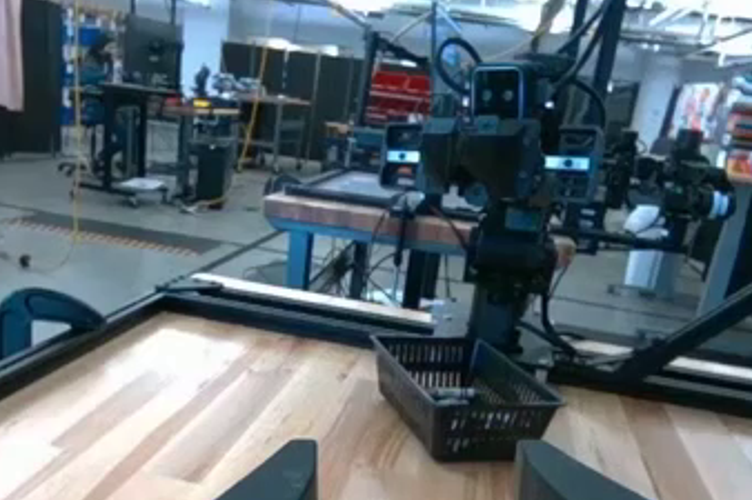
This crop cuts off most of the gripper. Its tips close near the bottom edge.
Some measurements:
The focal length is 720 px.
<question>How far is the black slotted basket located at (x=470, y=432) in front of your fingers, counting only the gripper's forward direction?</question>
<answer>0.394m</answer>
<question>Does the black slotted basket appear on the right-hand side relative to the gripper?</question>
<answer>yep</answer>
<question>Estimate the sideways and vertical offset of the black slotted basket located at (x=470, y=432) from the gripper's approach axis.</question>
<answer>0.073m to the right, 0.186m down</answer>
